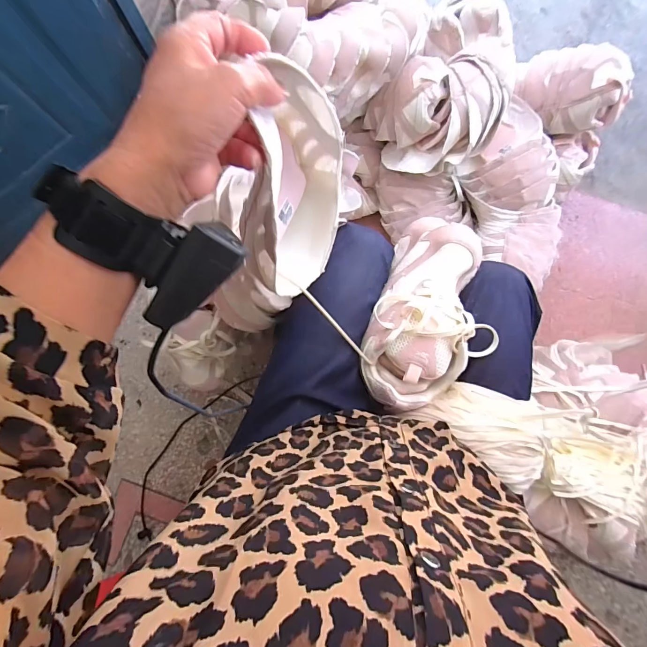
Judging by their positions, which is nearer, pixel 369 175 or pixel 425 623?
pixel 425 623

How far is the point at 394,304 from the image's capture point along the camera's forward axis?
459mm

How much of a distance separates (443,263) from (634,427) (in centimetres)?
60.3

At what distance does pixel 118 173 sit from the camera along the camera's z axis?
0.600 feet

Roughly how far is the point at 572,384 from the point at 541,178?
1.350ft

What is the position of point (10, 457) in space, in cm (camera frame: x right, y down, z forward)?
(-15.7, 6.7, 18.9)

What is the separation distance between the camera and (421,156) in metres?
0.779

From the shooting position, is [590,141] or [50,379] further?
[590,141]

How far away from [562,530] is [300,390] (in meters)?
0.680

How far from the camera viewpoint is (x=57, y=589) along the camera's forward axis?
206 mm

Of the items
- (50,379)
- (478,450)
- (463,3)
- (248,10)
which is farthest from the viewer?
(463,3)

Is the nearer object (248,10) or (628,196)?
(248,10)

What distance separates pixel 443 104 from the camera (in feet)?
2.408

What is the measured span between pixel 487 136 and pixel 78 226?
0.782 metres

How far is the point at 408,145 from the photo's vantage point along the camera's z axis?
78.9 centimetres

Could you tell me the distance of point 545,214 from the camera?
2.465 feet

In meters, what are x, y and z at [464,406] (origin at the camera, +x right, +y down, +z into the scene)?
(0.164, 0.096, 0.437)

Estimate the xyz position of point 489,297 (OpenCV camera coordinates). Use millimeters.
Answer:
(218, -34, 495)

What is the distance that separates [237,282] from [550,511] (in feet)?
2.464

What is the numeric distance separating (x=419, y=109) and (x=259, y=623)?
79.8cm

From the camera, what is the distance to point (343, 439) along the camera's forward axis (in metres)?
0.375

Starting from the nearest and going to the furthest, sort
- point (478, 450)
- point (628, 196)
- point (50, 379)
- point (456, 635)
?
point (456, 635)
point (50, 379)
point (478, 450)
point (628, 196)

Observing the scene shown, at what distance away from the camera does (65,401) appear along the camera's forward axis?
0.203 metres
